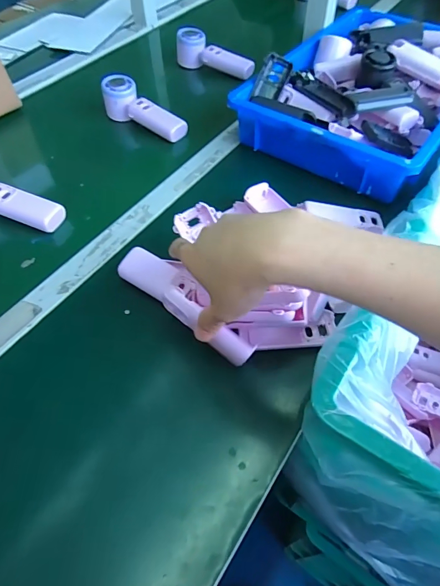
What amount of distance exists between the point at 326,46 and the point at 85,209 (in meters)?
0.581

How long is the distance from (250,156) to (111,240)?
27.1cm

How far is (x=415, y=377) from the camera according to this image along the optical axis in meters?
0.585

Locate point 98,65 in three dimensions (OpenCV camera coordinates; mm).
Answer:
(-265, -498, 846)

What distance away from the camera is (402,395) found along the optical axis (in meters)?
0.533

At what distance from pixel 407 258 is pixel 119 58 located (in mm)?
918

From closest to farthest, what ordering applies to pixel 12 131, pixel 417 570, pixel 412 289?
pixel 412 289, pixel 417 570, pixel 12 131

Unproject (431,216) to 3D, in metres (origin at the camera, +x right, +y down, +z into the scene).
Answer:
(0.238, -0.086, 0.436)

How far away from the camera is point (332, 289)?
23.3 centimetres

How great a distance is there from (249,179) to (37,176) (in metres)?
0.479

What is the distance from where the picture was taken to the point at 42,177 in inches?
31.99

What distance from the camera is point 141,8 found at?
88.9 centimetres

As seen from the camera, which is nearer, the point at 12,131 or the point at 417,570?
the point at 417,570

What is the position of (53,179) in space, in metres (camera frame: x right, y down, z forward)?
(-0.356, -0.242, 0.827)

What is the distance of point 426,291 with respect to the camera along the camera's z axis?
21.2 centimetres

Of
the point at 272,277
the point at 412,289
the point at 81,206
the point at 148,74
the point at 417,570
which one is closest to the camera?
the point at 412,289

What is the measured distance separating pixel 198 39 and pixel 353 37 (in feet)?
0.973

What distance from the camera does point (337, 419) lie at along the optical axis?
30.2 centimetres

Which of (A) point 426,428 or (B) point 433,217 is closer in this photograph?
(B) point 433,217

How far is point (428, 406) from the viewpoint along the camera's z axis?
52.1 centimetres

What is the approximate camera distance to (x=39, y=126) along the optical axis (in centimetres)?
76.8

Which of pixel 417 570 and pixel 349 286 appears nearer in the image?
pixel 349 286

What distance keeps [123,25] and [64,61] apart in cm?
19.6
